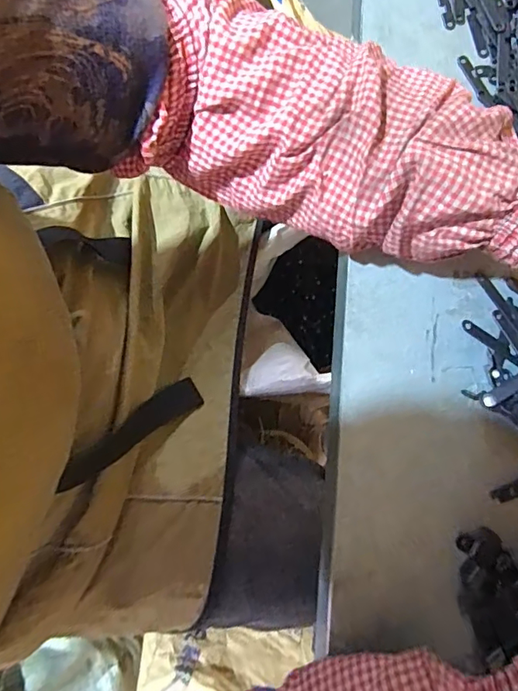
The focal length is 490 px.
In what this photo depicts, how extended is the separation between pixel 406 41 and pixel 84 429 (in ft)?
1.26

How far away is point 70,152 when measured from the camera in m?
0.24

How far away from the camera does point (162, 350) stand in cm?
53.2

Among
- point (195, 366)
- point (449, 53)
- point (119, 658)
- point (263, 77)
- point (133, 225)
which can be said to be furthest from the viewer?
point (119, 658)

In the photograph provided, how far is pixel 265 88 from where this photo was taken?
9.28 inches

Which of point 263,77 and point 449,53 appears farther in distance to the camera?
point 449,53

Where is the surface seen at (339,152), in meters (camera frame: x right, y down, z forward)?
(0.044, -0.105, 0.246)

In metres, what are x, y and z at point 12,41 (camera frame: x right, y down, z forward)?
(-0.097, -0.121, 0.184)

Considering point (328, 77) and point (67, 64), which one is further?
point (328, 77)

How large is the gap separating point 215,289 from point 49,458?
0.31m

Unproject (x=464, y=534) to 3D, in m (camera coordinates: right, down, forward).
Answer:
(0.129, 0.109, 0.324)

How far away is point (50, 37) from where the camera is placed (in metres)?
0.19

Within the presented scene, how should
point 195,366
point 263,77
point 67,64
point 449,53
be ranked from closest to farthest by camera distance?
point 67,64, point 263,77, point 449,53, point 195,366

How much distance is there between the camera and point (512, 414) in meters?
0.30

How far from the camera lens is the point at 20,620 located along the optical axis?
18.06 inches

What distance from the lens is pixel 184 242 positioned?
52.3cm

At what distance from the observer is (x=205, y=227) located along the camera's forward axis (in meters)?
0.54

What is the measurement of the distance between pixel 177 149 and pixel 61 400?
0.508ft

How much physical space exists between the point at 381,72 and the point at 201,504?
42.3 centimetres

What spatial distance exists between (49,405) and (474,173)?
0.25m

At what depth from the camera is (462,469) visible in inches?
12.70

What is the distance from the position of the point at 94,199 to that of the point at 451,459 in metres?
0.38

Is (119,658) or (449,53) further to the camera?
(119,658)
